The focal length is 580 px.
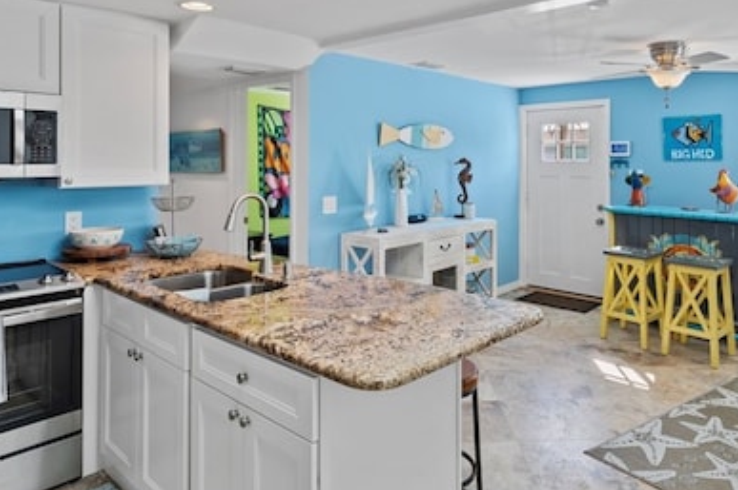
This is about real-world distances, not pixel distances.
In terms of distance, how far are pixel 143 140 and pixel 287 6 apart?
104cm

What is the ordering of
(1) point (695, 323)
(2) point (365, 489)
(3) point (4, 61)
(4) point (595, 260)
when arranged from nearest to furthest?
(2) point (365, 489), (3) point (4, 61), (1) point (695, 323), (4) point (595, 260)

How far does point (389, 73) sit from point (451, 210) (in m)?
1.44

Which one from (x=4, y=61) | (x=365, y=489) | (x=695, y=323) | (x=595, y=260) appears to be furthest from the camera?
(x=595, y=260)

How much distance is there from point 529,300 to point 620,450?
9.57ft

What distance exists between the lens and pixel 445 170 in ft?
17.0

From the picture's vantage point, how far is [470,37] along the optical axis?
3.49 m

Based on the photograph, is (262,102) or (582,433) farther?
(262,102)

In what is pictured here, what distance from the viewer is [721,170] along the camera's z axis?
452 centimetres

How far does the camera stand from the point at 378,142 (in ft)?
14.6

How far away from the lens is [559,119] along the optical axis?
18.9 feet

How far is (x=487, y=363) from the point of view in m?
4.10

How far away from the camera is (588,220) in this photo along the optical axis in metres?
5.63

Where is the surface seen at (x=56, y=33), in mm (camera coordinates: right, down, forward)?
(-1473, -1014, 2791)

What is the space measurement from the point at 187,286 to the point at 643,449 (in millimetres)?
2337

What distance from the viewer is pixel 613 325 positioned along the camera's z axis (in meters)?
4.91

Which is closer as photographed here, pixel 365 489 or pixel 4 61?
pixel 365 489

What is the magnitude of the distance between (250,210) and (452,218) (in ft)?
5.73

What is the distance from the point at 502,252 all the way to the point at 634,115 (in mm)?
1875

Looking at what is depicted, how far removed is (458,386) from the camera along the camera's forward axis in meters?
1.96

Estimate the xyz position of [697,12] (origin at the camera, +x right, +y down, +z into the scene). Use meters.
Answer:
(1.72, -1.21, 2.78)

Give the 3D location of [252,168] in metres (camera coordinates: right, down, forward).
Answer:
(-0.92, -0.63, 4.70)

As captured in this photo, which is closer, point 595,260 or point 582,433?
point 582,433
